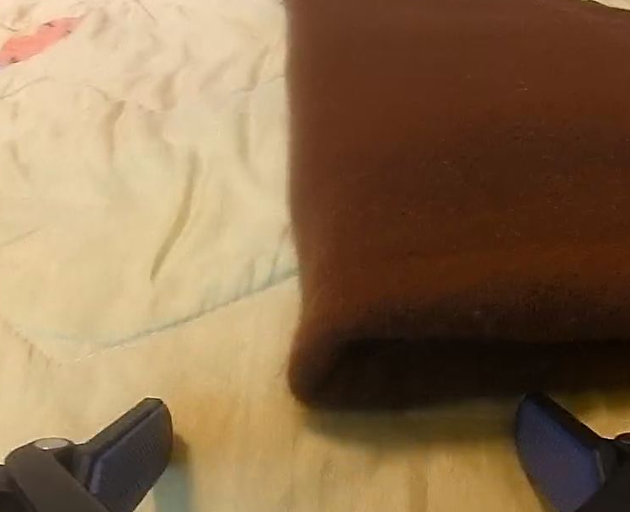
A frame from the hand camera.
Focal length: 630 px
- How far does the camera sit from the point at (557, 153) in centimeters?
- About 17.2cm
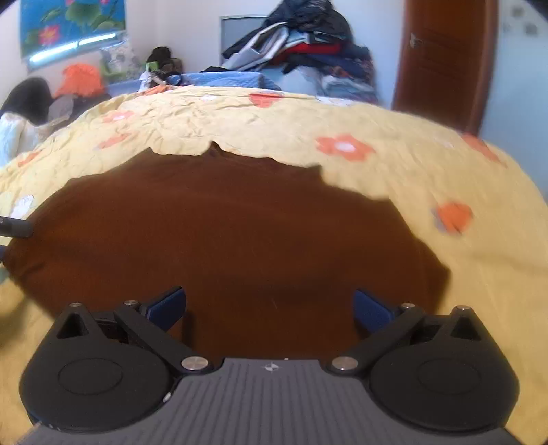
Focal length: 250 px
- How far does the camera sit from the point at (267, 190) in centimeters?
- About 27.7cm
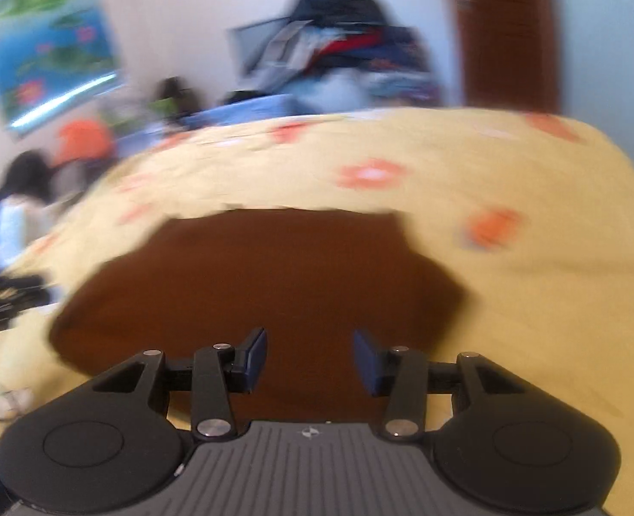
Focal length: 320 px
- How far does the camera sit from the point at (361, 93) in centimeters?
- About 181.2cm
